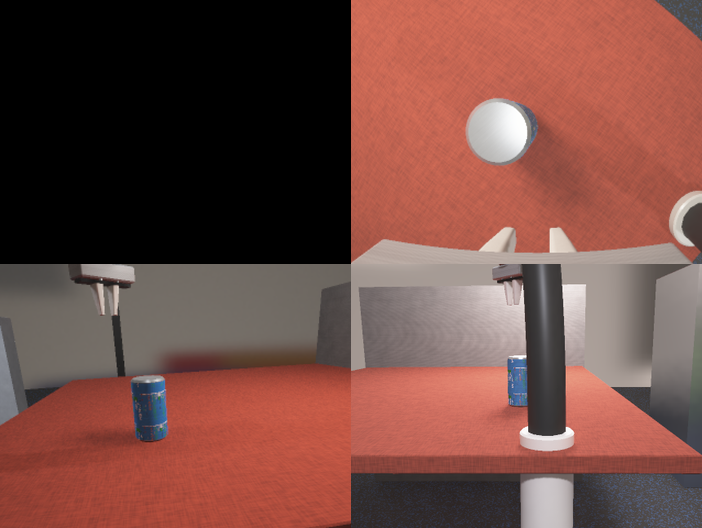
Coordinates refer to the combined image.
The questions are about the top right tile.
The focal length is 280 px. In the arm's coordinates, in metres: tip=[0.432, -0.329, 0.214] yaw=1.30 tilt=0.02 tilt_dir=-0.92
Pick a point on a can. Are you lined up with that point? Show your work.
Can: at (500, 131)
Spot straight below the gripper: (544, 161)
Error right in the image ≈ -0.038 m
Error up in the image ≈ 0.051 m
Image right, in the arm's axes = (cos(yaw), sin(yaw)) = (cos(1.30), sin(1.30)) = (0.267, 0.964)
Image up, in the arm's axes = (-sin(yaw), cos(yaw)) = (-0.964, 0.267)
Move = error right × image right + error up × image up = -0.038 × (0.267, 0.964) + 0.051 × (-0.964, 0.267) = (-0.059, -0.023) m
Goal = tip + move = (0.432, -0.329) + (-0.059, -0.023) = (0.373, -0.352) m
Distance to move = √((-0.059)² + (-0.023)²) = 0.063 m
Lined up (within 0.02 m)? 0.063 ≥ 0.02, so no
